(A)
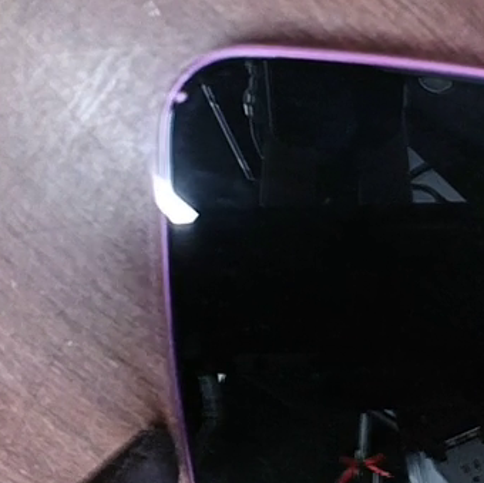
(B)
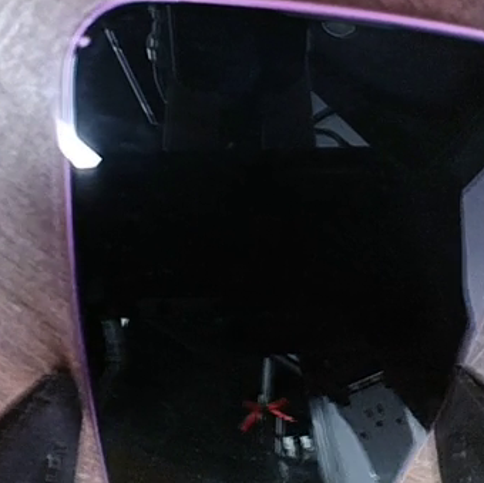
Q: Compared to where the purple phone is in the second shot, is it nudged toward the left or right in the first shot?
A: right
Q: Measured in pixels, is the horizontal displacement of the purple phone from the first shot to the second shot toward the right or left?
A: left
